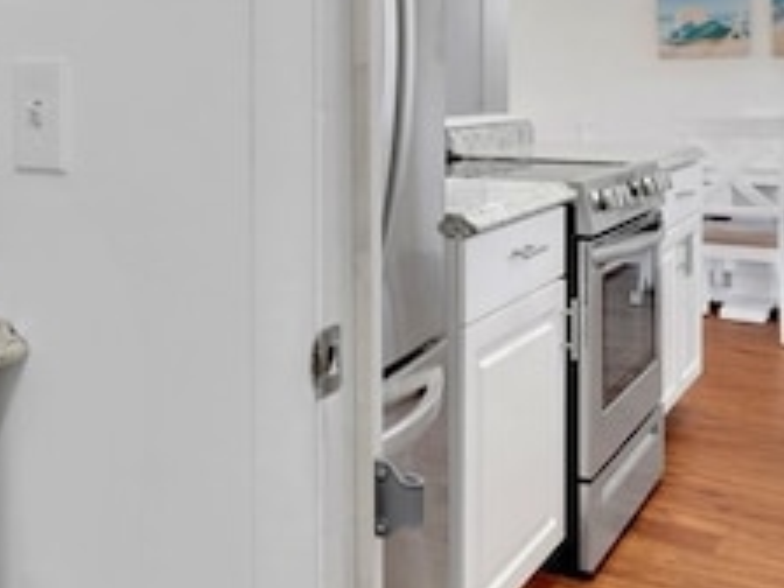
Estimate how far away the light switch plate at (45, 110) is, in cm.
113.3
